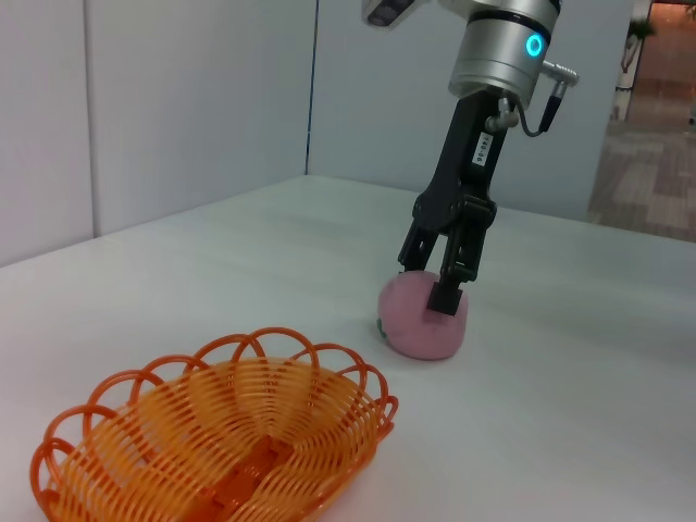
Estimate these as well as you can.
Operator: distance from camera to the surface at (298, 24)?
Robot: 76.7 cm
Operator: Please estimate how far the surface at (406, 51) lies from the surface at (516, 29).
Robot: 41.9 cm
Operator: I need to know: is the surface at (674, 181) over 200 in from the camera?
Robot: No
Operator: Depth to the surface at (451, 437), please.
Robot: 34.1 cm
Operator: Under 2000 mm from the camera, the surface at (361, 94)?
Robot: Yes
